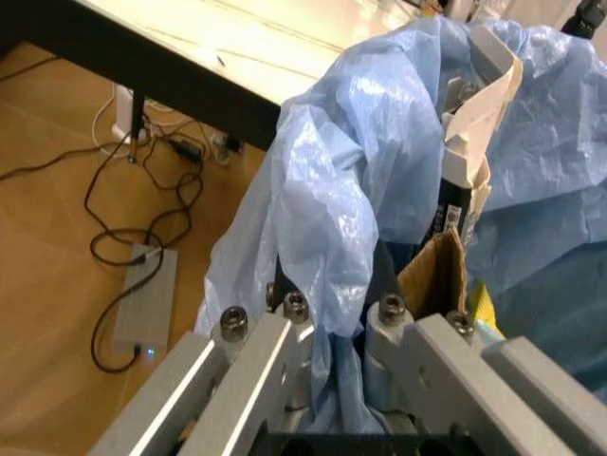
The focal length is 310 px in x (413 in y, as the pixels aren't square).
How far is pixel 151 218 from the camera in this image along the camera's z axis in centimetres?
106.8

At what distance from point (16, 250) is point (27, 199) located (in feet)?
0.492

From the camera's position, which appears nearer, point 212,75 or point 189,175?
point 212,75

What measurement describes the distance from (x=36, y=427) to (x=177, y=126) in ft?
3.167

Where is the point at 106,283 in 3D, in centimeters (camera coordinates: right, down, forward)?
(-56.6, 12.0, 88.7)

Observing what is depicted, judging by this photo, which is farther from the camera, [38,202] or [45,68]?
[45,68]

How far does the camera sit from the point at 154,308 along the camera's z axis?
0.871 m

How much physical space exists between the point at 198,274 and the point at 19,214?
1.704 ft

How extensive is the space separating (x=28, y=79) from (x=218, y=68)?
1.381 meters

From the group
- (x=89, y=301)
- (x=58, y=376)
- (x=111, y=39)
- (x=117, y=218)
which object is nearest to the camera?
(x=111, y=39)

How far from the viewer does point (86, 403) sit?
72.3 centimetres

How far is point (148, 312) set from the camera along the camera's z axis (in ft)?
2.814

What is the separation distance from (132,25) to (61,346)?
0.796m

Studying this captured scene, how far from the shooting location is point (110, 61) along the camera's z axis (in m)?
0.241

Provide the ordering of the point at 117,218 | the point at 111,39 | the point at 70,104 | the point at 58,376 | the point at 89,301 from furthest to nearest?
the point at 70,104 → the point at 117,218 → the point at 89,301 → the point at 58,376 → the point at 111,39

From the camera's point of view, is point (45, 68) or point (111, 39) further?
point (45, 68)

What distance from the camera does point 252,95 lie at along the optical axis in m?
0.243

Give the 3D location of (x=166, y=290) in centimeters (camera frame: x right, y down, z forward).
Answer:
(-40.2, 13.8, 91.4)

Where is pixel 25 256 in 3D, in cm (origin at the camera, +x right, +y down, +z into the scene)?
(-75.8, 5.7, 83.4)

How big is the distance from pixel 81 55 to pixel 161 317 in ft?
2.371

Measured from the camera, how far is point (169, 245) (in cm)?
104.1

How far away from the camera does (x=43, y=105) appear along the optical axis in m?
1.121

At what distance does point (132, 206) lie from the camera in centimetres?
105.8
